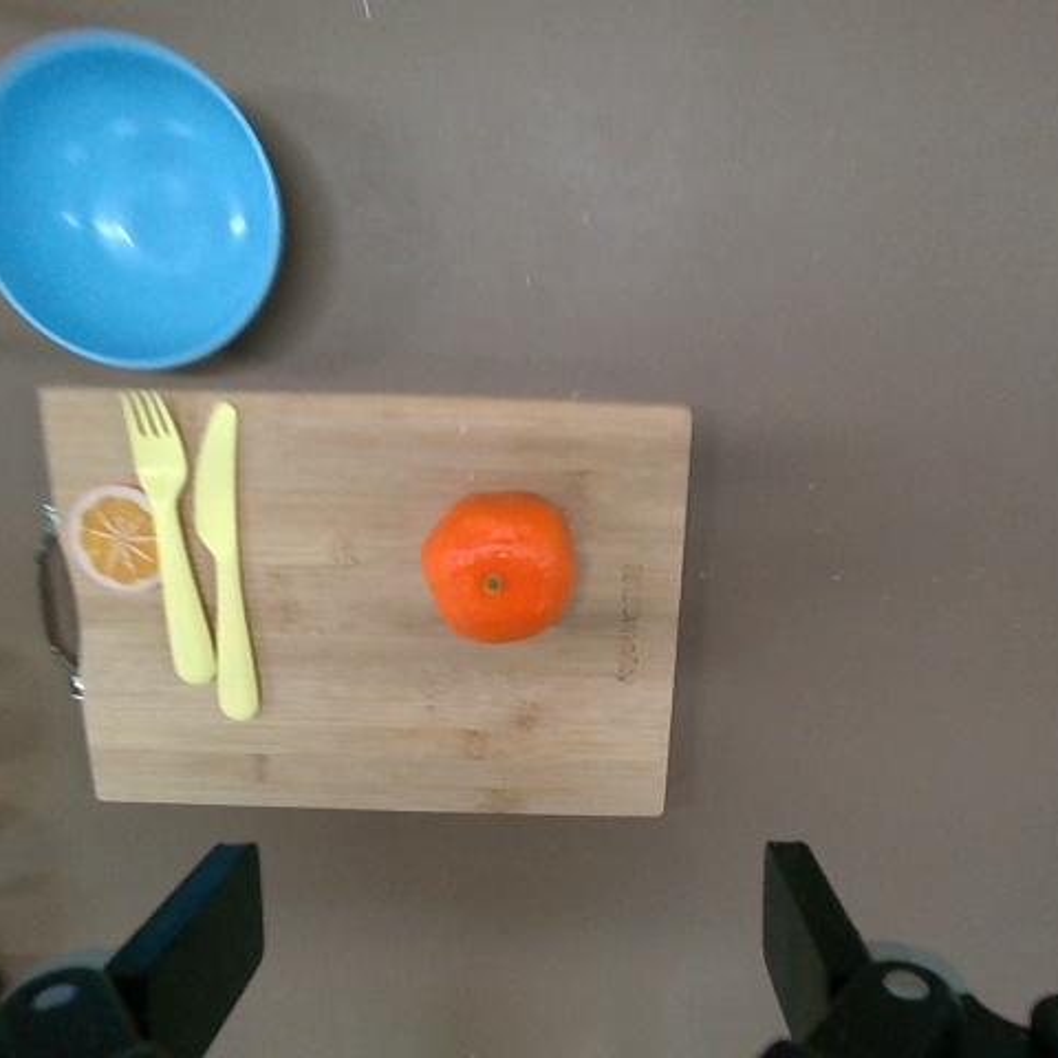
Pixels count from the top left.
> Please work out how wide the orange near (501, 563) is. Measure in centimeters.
7.1 cm.
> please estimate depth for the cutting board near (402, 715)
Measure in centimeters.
47.7 cm.
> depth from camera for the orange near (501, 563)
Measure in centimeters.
39.2 cm.
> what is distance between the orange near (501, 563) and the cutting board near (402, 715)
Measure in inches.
5.4 in.
